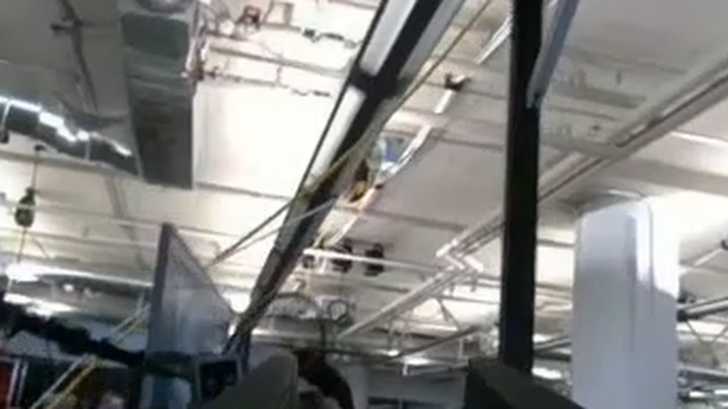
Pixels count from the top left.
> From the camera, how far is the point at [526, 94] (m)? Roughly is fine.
0.9 m
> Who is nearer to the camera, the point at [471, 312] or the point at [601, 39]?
The point at [601, 39]
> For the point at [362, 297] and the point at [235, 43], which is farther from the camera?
The point at [362, 297]
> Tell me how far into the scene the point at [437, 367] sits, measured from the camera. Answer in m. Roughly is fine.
4.7 m
